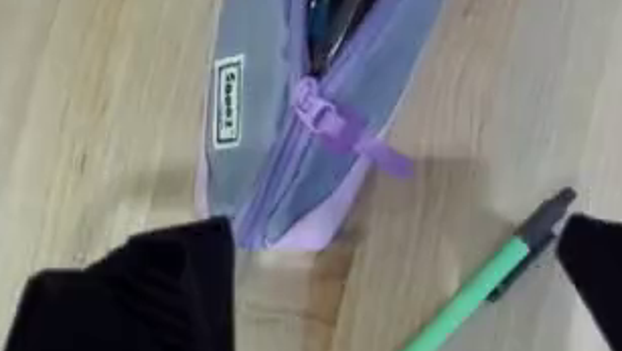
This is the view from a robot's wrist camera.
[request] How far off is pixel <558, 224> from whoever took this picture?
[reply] ~36.3 cm
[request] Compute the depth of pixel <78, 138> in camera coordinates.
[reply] ~37.4 cm
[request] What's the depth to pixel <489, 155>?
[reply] ~37.0 cm
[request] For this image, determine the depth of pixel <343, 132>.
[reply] ~28.5 cm
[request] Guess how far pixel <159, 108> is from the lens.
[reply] ~37.5 cm
